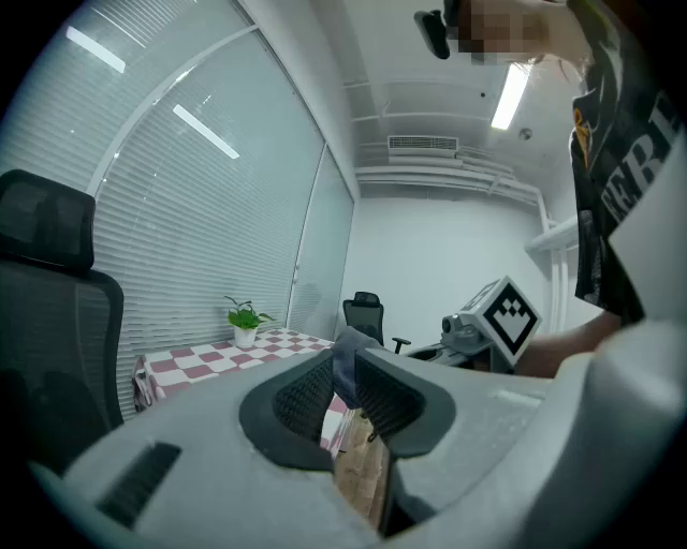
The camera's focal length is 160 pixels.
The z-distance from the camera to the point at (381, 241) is 2515 mm.
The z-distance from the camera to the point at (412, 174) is 2206 mm.
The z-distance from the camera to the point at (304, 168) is 1127 mm.
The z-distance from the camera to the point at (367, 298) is 2049 mm.
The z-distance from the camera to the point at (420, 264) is 2335 mm.
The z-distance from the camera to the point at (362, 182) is 2511 mm.
